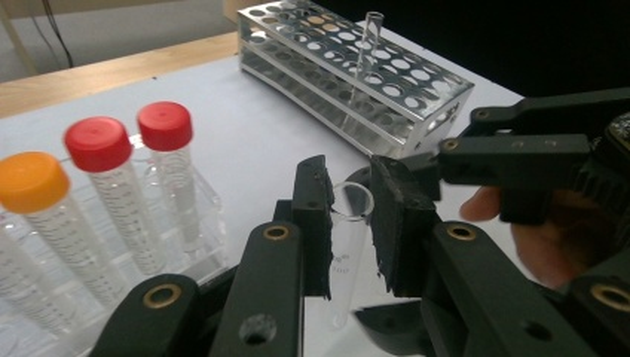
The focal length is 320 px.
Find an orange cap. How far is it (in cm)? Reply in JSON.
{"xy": [33, 177], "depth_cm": 10.9}
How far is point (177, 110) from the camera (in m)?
0.14
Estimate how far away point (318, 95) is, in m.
0.34
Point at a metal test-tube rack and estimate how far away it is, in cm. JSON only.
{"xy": [398, 100], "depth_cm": 27.0}
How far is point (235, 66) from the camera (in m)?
0.41
